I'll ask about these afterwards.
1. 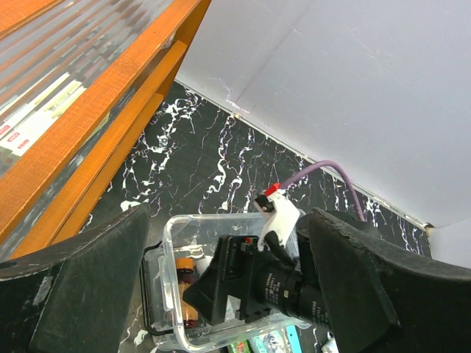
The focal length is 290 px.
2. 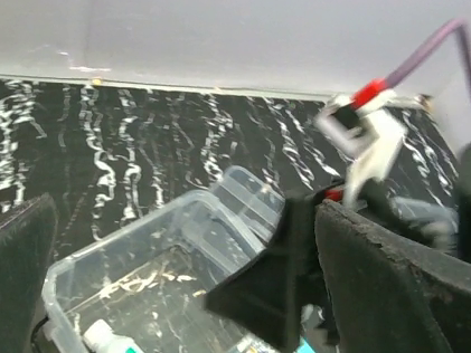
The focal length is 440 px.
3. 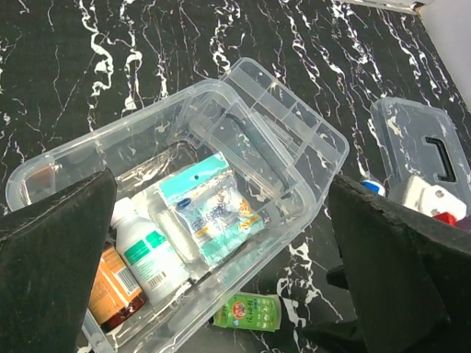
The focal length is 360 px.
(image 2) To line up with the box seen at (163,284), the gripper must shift left.
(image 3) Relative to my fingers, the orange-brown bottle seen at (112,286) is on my left.
